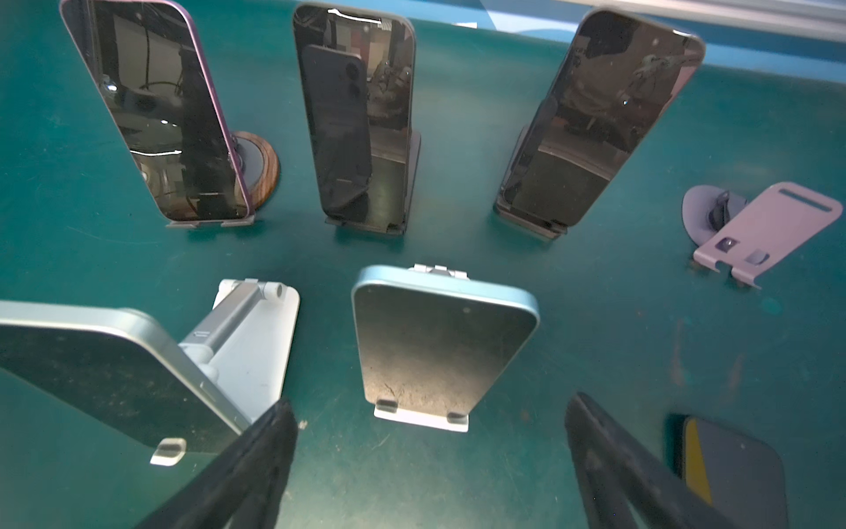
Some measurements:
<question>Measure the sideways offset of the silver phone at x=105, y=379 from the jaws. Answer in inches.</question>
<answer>About 5.1 in left.</answer>
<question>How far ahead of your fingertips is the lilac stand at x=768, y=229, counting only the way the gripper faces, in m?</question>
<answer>Around 0.178 m to go.</answer>
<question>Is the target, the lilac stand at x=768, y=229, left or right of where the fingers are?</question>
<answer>Pretty sure it's right.</answer>
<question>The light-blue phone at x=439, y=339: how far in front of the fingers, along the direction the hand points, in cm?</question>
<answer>Close to 3.7 cm.</answer>
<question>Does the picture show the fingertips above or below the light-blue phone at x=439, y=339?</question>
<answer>In the picture, the fingertips are below the light-blue phone at x=439, y=339.</answer>
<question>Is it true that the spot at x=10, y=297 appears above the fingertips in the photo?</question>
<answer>Yes.</answer>
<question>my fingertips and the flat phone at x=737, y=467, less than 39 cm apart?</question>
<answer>yes</answer>
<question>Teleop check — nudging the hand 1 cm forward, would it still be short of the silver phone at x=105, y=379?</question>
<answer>yes</answer>
